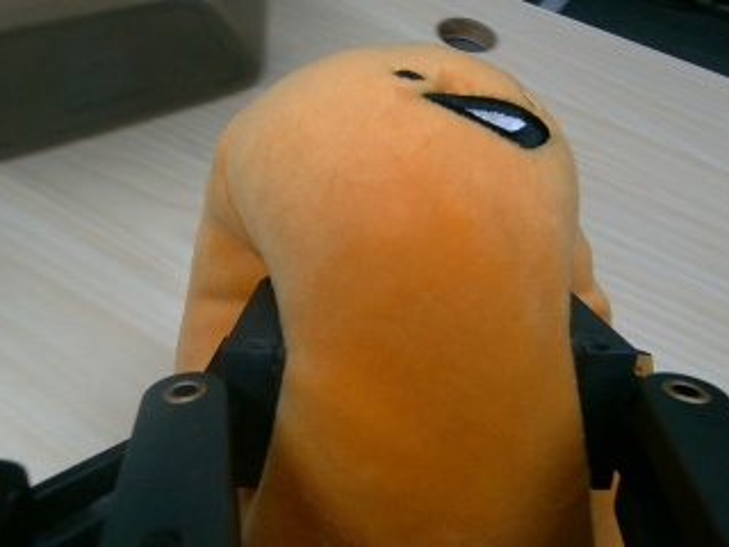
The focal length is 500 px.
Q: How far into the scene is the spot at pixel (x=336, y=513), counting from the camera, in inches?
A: Roughly 2.5 inches
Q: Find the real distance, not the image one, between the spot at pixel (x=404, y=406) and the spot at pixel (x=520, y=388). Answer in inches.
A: Roughly 0.6 inches
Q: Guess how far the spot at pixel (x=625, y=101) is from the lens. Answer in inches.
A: Roughly 14.4 inches
